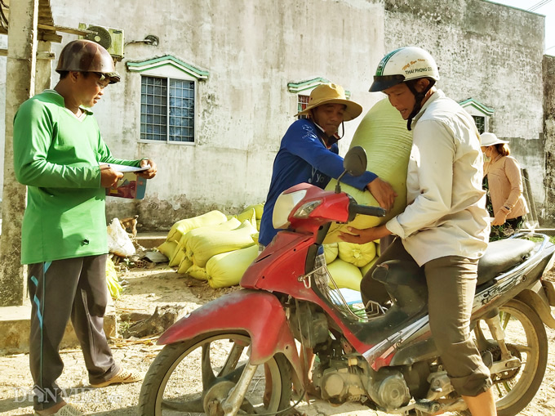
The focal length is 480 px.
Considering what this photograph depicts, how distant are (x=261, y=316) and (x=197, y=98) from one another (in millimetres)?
9613

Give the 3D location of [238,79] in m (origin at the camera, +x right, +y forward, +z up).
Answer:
(-0.93, 11.49, 3.09)

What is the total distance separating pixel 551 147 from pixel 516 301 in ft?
50.7

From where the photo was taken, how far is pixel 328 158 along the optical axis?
2471 mm

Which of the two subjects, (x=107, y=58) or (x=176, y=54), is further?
(x=176, y=54)

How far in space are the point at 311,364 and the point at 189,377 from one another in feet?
3.29

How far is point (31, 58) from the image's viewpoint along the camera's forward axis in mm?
3965

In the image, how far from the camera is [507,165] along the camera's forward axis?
4.98m

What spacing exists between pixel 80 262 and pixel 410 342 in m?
1.87

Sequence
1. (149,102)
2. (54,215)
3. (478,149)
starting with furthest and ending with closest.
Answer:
1. (149,102)
2. (54,215)
3. (478,149)

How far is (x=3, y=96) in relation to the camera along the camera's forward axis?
30.9ft

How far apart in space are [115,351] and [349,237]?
7.87 ft

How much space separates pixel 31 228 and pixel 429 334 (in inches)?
86.3

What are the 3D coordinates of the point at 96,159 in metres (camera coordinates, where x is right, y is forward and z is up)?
(-1.14, 3.02, 0.30)

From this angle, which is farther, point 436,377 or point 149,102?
point 149,102

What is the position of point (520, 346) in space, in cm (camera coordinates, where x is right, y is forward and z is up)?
(144, 284, -82)

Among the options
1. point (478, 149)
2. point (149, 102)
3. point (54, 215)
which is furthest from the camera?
point (149, 102)

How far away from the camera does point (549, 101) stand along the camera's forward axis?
52.4ft

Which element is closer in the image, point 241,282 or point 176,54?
point 241,282

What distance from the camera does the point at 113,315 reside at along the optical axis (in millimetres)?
3986

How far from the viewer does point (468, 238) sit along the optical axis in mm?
2193

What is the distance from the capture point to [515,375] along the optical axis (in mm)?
2811

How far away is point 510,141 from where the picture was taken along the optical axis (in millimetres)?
15562
